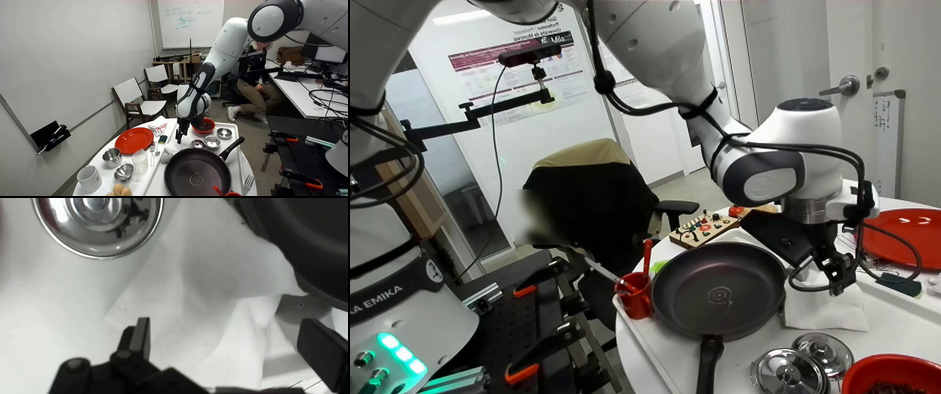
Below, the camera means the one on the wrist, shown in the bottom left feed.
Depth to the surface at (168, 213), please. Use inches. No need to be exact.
about 8 inches

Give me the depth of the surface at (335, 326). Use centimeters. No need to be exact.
about 28 centimeters

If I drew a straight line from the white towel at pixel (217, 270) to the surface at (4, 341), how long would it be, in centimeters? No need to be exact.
about 19 centimeters

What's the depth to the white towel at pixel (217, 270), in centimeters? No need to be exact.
about 22 centimeters

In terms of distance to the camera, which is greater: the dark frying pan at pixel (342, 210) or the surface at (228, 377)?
the surface at (228, 377)

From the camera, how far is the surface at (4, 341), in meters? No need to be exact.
about 0.24 meters

